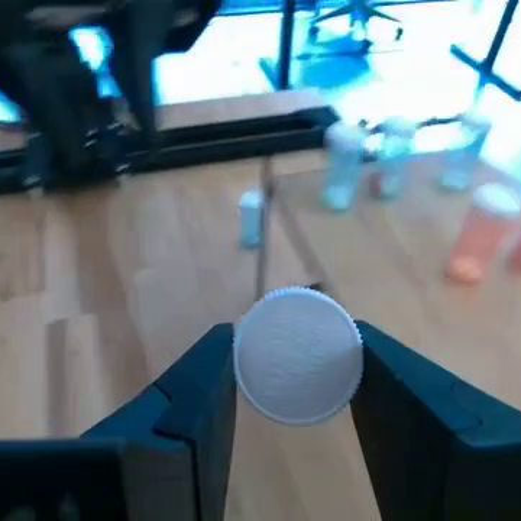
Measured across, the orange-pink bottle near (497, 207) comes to twenty-two millimetres.
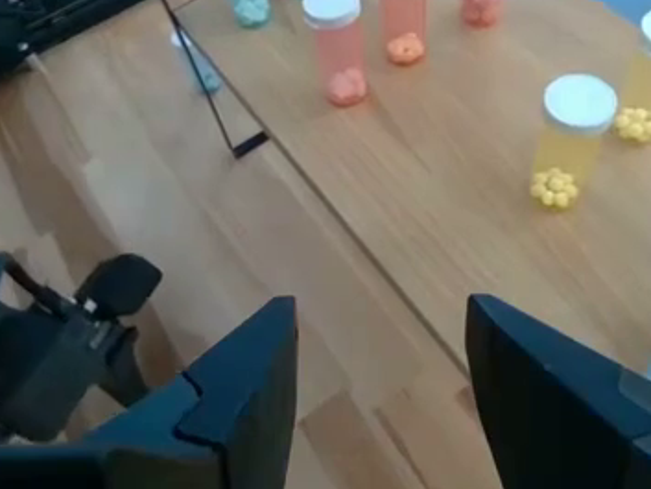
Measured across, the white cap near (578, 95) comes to twenty-six millimetres.
